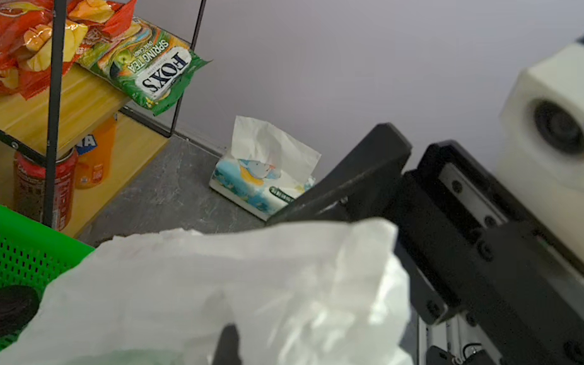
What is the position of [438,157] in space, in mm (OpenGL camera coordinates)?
(67, 13, -211)

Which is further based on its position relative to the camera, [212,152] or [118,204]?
[212,152]

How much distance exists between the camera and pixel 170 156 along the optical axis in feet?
2.212

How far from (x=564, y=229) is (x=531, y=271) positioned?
0.019 m

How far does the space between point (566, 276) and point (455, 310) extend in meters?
0.056

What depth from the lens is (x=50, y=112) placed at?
0.331 meters

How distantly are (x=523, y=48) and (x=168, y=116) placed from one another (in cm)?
53.8

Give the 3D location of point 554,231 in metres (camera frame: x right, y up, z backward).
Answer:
(0.097, -0.015, -0.178)

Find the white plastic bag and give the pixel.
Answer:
(152, 324)

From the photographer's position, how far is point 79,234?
521mm

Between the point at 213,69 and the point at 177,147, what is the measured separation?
0.463ft

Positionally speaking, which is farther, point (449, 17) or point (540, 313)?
point (449, 17)

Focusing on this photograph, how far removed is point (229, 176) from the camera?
628 mm

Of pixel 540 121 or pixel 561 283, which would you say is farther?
pixel 561 283

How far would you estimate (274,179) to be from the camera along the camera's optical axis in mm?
635

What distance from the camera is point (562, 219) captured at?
0.170 meters

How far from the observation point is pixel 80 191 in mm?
545

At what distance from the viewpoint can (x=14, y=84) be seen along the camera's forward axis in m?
0.368
